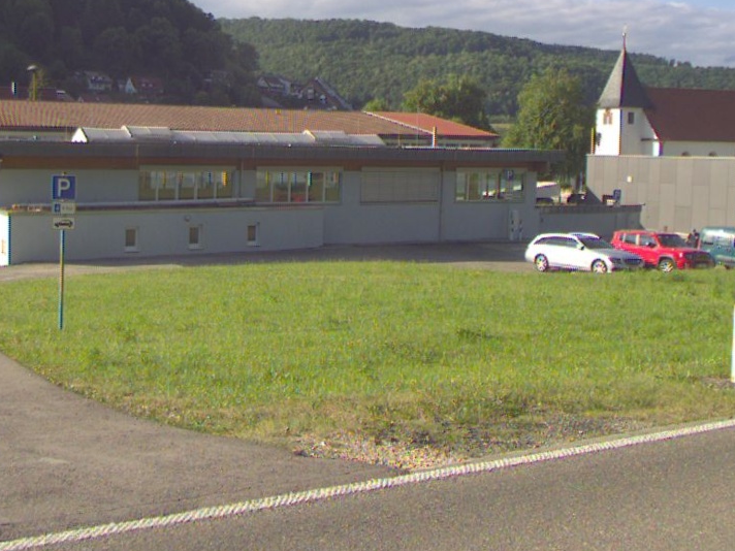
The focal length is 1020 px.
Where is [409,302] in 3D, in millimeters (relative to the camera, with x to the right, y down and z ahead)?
(746, 499, 20438)

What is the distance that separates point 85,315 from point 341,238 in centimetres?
3158

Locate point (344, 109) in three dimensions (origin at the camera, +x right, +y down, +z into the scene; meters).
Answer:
(-1.91, -12.17, 78.16)

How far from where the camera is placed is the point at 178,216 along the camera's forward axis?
43.5 metres

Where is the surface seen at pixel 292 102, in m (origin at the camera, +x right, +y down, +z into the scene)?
(-5.91, -12.97, 78.87)

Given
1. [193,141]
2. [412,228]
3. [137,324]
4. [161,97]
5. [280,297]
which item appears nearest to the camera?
[137,324]

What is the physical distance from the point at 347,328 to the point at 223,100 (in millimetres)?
61356

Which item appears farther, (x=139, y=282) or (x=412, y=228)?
(x=412, y=228)

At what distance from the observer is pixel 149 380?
10.2m

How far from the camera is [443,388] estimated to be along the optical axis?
8254mm

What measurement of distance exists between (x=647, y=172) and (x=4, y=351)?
6542cm

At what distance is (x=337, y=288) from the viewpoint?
77.8 feet

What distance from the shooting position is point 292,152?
161 feet

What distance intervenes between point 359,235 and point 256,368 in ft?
133

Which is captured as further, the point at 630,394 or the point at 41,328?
the point at 41,328

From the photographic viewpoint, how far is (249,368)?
10928 millimetres

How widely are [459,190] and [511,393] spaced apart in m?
47.8

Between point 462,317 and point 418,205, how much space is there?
120 feet

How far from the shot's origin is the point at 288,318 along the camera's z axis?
18.1m

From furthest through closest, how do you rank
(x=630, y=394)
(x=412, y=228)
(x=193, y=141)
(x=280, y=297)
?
(x=412, y=228) > (x=193, y=141) > (x=280, y=297) > (x=630, y=394)

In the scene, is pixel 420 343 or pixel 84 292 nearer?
pixel 420 343

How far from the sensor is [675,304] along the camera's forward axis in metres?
19.3

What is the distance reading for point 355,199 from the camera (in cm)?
5154
